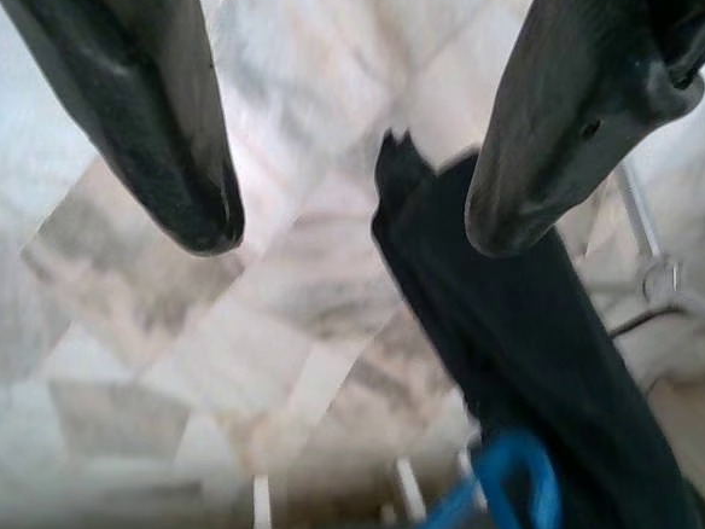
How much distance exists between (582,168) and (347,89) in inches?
28.13

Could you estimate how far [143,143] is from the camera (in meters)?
0.061

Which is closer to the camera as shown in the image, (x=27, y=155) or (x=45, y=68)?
(x=45, y=68)

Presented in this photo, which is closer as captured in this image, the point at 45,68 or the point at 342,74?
the point at 45,68

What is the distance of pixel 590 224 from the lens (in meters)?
0.989

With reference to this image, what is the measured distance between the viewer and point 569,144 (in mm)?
66

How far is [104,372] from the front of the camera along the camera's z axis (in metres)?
0.985

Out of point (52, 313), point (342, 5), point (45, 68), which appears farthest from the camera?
point (52, 313)

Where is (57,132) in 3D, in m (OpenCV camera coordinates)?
(-0.432, -0.194, 0.695)

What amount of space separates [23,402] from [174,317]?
39.9 centimetres

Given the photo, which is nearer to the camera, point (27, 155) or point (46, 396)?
point (27, 155)

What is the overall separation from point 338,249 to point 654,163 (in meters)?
0.626

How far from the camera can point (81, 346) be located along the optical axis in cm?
93.4

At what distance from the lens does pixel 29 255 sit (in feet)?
2.643

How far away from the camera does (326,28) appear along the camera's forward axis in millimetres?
679

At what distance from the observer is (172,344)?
973 millimetres

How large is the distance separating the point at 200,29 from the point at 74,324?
0.985m

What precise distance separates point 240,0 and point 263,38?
5.4 cm

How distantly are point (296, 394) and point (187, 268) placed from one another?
432 millimetres

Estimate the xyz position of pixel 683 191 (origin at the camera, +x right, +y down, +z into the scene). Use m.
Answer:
(0.675, -0.149, 0.984)

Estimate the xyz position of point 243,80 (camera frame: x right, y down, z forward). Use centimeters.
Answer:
(-15.9, -26.8, 69.7)

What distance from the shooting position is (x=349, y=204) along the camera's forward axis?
2.796 feet

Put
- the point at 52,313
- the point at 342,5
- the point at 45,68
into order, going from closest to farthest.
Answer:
the point at 45,68, the point at 342,5, the point at 52,313
